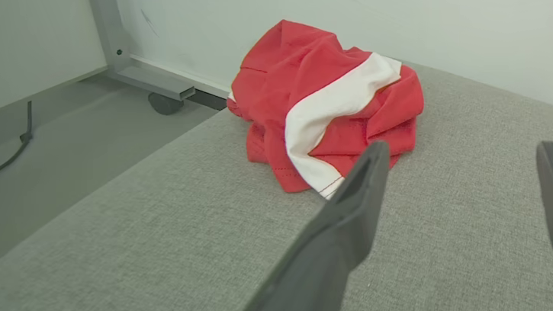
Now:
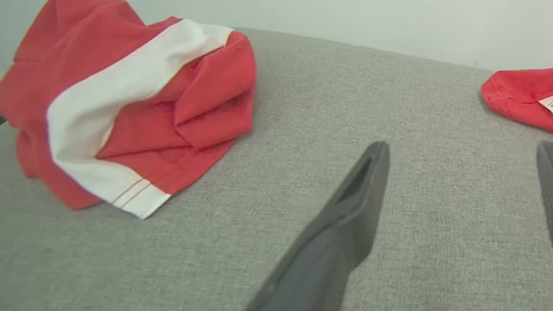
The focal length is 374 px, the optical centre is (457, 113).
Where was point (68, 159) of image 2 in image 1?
[295, 154]
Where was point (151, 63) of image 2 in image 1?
[357, 87]
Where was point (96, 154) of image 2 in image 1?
[309, 152]
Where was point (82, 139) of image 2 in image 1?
[306, 140]
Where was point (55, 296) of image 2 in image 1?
[281, 256]
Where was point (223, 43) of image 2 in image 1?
[399, 75]
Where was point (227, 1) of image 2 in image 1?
[370, 29]
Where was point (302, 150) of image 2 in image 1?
[451, 172]
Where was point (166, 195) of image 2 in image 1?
hidden
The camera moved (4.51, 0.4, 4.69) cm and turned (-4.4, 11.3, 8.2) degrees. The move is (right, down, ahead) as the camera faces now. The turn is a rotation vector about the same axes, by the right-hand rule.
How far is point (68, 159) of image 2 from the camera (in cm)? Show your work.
Same point in image 1: (295, 154)
Lens distortion: too large to triangulate
Depth by eye ≈ 18.1 cm
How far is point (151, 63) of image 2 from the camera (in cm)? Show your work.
Same point in image 1: (357, 87)
Lens distortion: too large to triangulate
Depth by eye ≈ 21.4 cm
